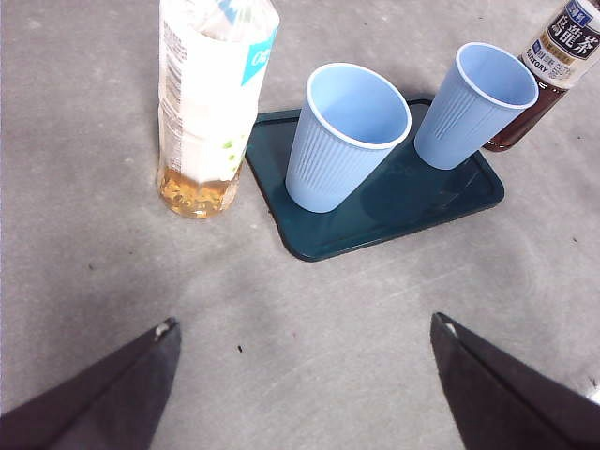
If I wanted my jaws lined up with the dark tea bottle, how far would I slide sideways? Roughly is fine.
right 0.24 meters
How far must the fingertips go to be at the tray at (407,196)? Roughly is fine.
approximately 0.33 meters
Suppose you drive the end effector forward by 0.59 meters. Would you still come up short of the dark tea bottle? Yes or no?
no
